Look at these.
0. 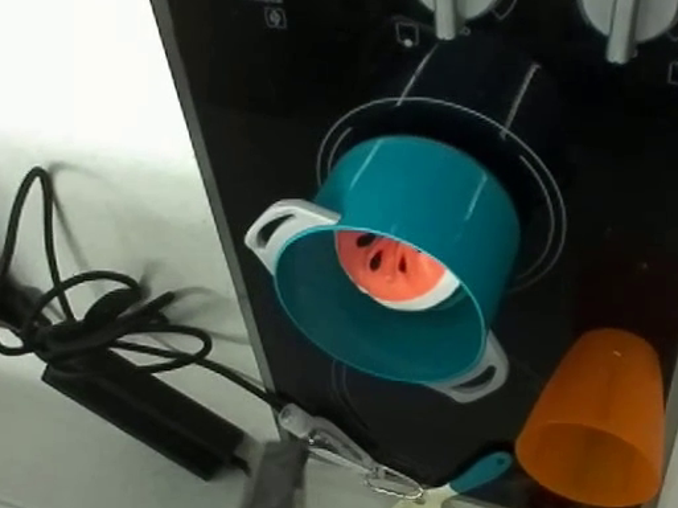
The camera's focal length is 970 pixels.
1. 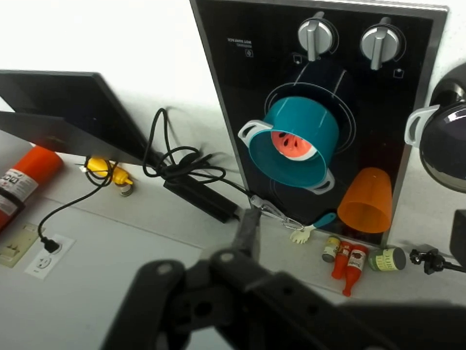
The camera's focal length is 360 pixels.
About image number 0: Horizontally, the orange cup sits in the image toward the right.
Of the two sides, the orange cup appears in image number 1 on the right.
